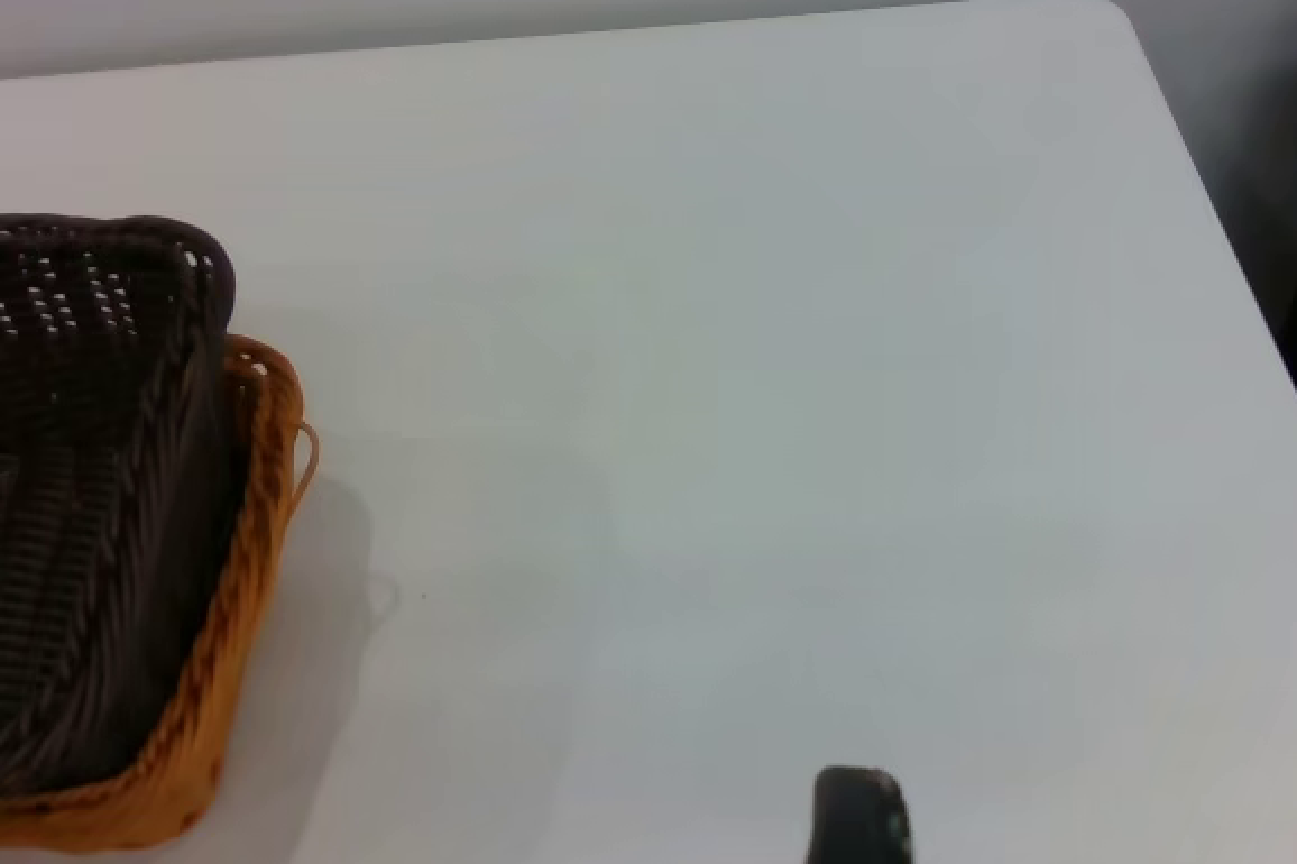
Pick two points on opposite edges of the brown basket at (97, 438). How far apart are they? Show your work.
True span ≈ 18.1 cm
Opposite edges: (118, 221), (118, 770)
Apparent span = 770 - 221 = 549 px
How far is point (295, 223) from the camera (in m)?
0.68
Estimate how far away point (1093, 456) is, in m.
0.58
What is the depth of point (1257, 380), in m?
0.60
